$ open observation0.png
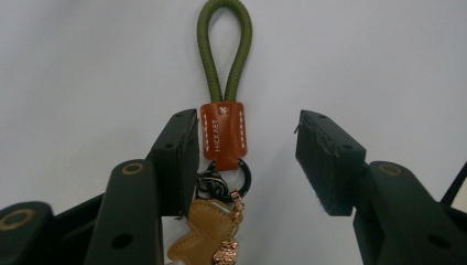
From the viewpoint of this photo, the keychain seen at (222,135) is 13.8 centimetres away.
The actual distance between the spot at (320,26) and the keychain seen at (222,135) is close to 9.7 centimetres.
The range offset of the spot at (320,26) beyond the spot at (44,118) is 2.2 centimetres.
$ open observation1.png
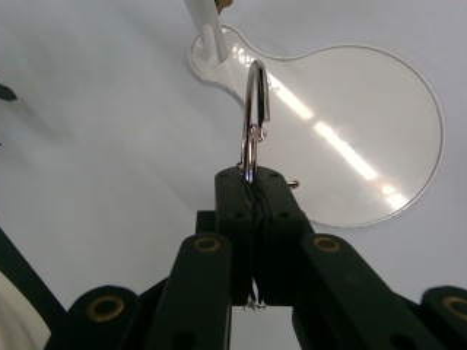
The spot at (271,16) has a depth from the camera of 31.7 centimetres.
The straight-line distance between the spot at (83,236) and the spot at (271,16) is 30.1 centimetres.
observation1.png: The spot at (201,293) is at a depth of 5.9 centimetres.
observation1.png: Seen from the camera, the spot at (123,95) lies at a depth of 33.3 centimetres.
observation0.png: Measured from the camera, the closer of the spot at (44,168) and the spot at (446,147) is the spot at (44,168).
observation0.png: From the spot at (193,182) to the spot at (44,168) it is 10.2 centimetres.
